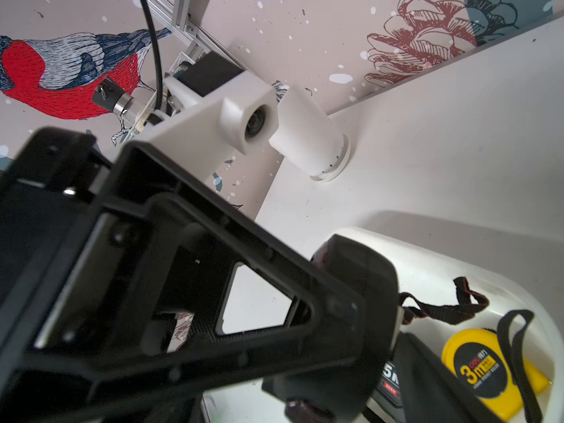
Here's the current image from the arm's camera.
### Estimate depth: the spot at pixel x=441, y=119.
13 inches.

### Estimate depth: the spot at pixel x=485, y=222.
9 inches.

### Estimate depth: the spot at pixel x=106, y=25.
24 inches.

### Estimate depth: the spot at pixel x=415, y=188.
13 inches.

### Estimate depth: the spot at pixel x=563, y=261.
7 inches.

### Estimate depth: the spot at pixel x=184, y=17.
24 inches.

